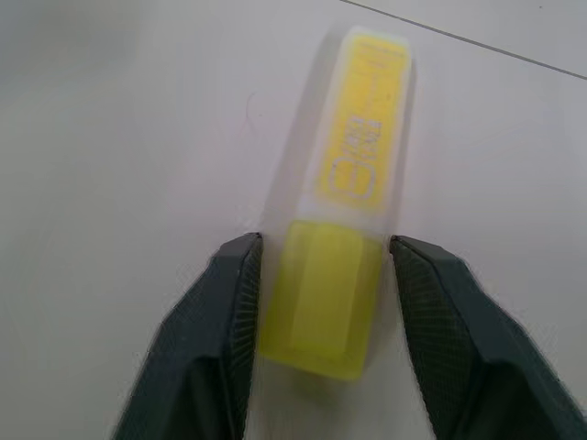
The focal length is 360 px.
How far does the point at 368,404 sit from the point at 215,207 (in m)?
0.067

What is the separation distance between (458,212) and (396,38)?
0.068 metres

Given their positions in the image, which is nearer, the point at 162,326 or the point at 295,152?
the point at 162,326

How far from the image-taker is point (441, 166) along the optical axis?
11.7 centimetres

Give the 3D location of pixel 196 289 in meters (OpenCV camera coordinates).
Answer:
(-0.018, 0.013, 0.070)

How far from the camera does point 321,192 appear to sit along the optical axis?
10.1 centimetres

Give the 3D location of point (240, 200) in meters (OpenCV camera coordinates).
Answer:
(-0.014, -0.006, 0.108)

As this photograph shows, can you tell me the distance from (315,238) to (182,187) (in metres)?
0.046

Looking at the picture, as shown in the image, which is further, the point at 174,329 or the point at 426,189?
the point at 426,189

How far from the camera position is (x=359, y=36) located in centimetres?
12.7

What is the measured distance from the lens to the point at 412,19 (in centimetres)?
15.1

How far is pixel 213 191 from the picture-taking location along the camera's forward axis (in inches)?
4.36

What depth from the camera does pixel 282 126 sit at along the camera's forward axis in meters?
0.120

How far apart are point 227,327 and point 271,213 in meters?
0.048

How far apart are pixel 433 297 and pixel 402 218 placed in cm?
3.7

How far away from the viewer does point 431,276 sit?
0.073 meters

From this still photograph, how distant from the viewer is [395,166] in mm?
111

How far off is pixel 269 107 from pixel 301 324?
7.5 centimetres

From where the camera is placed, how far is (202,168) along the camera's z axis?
4.52 inches

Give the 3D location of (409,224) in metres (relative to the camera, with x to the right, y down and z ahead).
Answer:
(0.035, 0.001, 0.105)

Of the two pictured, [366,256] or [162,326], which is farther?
[366,256]
